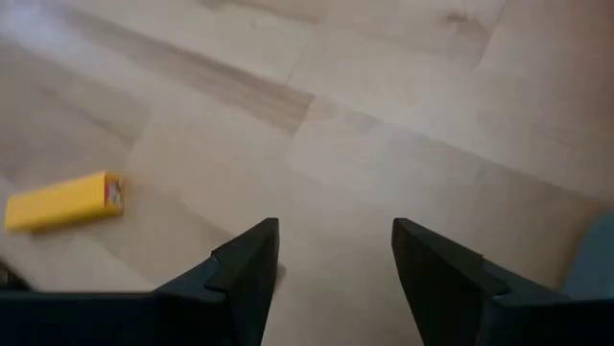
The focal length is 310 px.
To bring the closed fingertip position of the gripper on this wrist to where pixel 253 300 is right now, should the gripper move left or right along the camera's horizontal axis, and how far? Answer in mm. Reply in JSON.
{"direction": "left", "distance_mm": 24}

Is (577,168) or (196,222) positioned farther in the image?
(196,222)

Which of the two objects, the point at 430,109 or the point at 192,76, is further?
the point at 192,76

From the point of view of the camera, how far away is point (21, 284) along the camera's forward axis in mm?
195

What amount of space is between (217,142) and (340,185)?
80mm

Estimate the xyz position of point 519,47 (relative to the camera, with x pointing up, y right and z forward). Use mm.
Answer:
(67, 110, 161)

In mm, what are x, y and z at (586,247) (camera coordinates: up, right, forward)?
(-31, 120, 133)

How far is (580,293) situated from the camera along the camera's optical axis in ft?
0.423

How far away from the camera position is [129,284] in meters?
0.180

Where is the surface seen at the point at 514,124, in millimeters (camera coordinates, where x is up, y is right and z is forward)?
(25, 102, 152)

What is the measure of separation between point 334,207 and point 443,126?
0.231 feet

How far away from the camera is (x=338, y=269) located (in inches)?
6.10

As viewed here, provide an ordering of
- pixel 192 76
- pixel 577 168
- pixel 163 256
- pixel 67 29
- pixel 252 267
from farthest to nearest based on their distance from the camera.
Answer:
1. pixel 67 29
2. pixel 192 76
3. pixel 163 256
4. pixel 577 168
5. pixel 252 267

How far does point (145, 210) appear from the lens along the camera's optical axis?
0.620 ft

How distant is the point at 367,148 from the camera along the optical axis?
166 mm

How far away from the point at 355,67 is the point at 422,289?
5.27 inches

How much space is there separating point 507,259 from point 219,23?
0.219 metres

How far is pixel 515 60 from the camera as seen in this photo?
0.159m

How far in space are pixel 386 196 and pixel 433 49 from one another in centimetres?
8.7

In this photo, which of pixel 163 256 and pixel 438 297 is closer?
pixel 438 297

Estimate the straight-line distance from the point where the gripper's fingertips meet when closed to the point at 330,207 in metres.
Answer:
0.054

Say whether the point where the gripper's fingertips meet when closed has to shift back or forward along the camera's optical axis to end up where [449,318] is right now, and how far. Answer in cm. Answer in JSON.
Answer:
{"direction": "back", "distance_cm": 3.8}

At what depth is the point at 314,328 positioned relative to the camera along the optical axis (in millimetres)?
151

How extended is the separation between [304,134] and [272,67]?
5.0 cm

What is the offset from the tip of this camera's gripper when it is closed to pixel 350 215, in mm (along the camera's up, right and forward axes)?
(-2, 11, 51)

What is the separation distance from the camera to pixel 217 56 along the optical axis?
20.5 centimetres

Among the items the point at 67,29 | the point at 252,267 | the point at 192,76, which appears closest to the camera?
the point at 252,267
